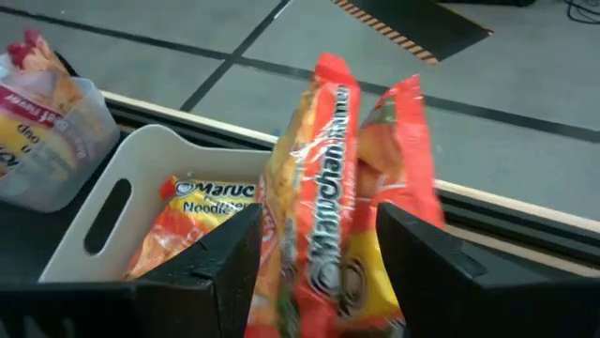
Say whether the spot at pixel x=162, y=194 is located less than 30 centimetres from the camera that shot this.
Yep
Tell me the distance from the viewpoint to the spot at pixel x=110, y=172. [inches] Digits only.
8.4
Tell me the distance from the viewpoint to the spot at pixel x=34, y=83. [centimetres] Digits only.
24.2
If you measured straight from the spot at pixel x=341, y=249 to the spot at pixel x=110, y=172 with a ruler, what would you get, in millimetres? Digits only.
181
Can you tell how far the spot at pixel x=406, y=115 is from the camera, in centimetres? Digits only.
15.2
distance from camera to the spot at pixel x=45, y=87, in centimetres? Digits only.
24.8
